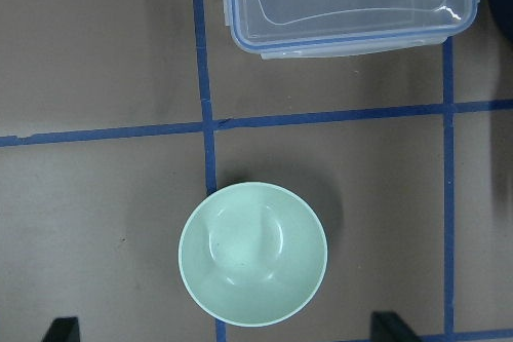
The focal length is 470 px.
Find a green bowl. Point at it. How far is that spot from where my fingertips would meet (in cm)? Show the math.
Where the fingertips would meet: at (222, 328), depth ≈ 16.0 cm
Green bowl: at (251, 251), depth ≈ 48.0 cm
Ahead = object depth - fingertip depth = 48.0 - 16.0 = 32.0 cm
Right of the fingertips ≈ 5.1 cm
Down from the fingertips ≈ 4.2 cm
Total distance = √(ahead² + right² + down²) = √(32.0² + 5.1² + 4.2²) = 32.7 cm
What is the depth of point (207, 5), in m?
0.456
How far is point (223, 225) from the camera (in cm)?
47.7
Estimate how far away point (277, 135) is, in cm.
47.1
